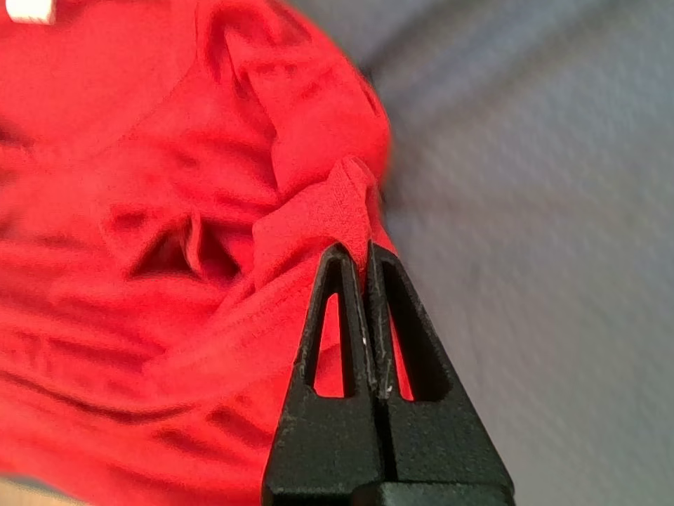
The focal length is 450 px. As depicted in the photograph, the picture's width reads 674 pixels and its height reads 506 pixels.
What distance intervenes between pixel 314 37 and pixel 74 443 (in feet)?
0.704

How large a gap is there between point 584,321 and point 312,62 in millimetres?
156

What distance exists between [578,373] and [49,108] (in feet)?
0.905

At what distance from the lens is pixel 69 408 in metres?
0.205

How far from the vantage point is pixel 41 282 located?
0.217 m

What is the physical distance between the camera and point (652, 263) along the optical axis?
188 mm

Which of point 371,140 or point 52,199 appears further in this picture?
point 52,199

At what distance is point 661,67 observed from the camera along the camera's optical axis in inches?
7.03

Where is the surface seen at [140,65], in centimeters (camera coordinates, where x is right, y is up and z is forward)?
(-9.0, 8.5, 20.1)

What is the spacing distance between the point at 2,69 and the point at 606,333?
308 millimetres

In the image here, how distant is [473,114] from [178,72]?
0.421 feet

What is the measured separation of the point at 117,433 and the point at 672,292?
248 mm

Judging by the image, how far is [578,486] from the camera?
0.209 m

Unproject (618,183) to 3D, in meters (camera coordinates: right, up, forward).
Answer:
(0.114, 0.028, 0.186)

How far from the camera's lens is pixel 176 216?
194 millimetres

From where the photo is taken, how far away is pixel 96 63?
8.07 inches

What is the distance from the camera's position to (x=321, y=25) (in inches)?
8.00

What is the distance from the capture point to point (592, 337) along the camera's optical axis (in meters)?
0.196

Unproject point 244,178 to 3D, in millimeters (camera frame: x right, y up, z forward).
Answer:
(-40, 32, 191)
